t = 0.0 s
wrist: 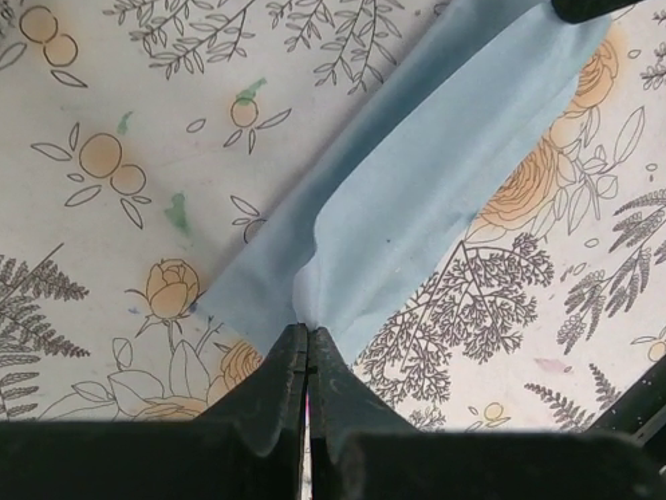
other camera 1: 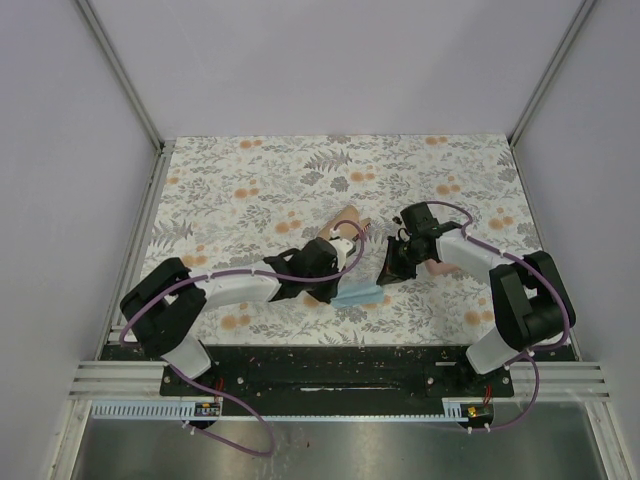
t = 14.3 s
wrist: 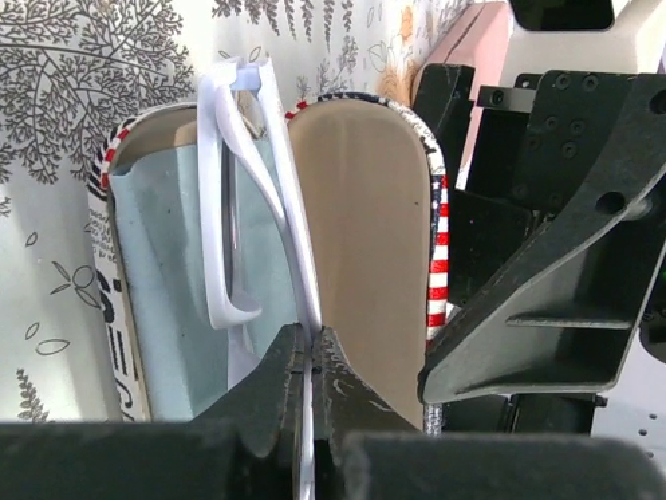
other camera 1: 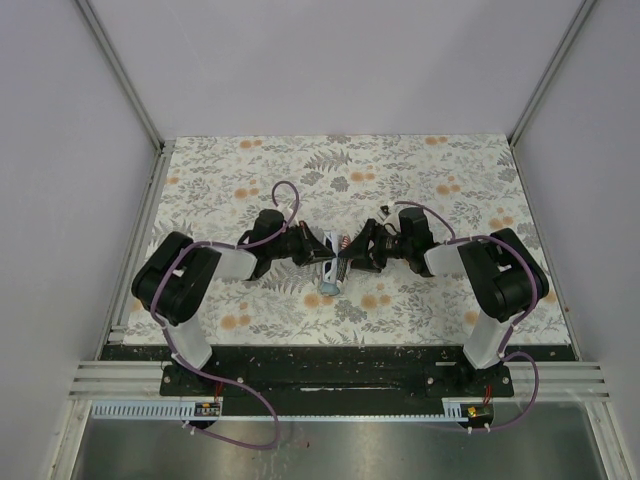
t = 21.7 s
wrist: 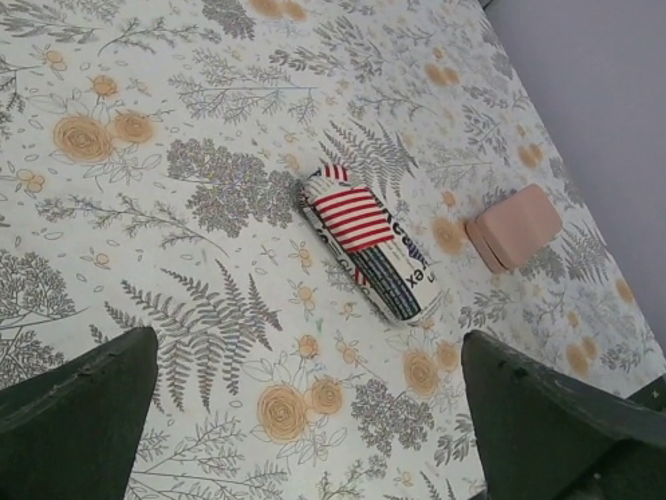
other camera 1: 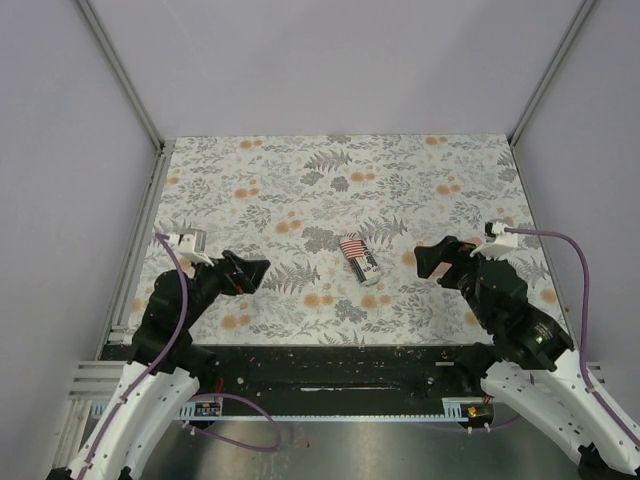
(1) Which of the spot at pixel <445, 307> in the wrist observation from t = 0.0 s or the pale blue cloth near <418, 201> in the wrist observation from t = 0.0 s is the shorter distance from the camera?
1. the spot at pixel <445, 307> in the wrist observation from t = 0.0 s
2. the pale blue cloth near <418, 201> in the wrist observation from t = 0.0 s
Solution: 2.
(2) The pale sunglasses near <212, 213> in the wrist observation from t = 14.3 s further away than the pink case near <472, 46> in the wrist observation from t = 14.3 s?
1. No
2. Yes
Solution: 1.
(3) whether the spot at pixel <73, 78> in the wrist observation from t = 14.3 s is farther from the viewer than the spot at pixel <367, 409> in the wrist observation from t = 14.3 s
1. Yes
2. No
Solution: 1.
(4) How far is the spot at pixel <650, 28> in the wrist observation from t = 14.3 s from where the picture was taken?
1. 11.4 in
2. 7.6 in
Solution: 2.
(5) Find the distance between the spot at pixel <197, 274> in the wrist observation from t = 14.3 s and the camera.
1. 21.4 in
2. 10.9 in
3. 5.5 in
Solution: 3.
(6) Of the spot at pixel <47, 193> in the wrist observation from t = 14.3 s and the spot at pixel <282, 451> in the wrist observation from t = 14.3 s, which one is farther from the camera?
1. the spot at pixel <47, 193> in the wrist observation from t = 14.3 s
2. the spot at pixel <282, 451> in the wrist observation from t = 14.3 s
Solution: 1.
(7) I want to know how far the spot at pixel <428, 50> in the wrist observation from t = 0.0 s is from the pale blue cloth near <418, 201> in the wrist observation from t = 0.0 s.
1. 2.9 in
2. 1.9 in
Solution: 2.
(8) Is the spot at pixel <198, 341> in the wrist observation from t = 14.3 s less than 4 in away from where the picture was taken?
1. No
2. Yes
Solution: 1.
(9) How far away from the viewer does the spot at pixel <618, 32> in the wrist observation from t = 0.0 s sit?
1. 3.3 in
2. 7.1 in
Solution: 2.
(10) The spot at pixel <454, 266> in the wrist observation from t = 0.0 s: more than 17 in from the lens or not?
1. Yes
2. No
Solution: 2.
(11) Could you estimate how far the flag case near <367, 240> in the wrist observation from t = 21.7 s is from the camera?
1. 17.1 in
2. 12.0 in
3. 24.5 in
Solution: 1.
